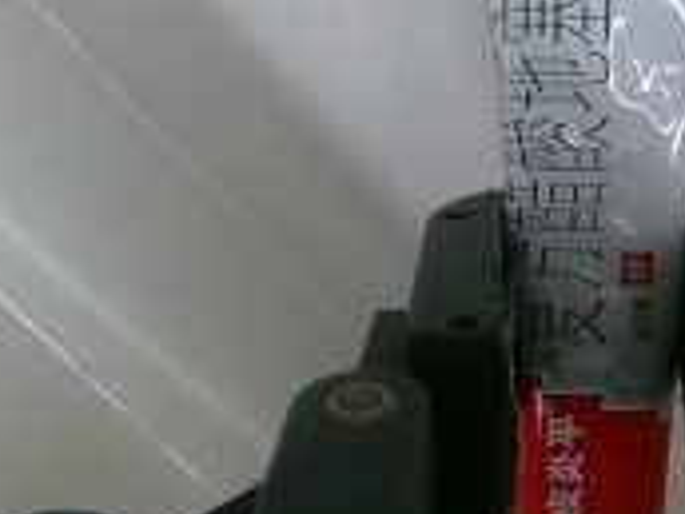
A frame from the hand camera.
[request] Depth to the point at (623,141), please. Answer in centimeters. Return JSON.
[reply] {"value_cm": 8}
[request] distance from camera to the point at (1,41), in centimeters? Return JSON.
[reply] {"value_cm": 16}
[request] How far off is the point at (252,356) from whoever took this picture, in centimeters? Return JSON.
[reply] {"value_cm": 16}
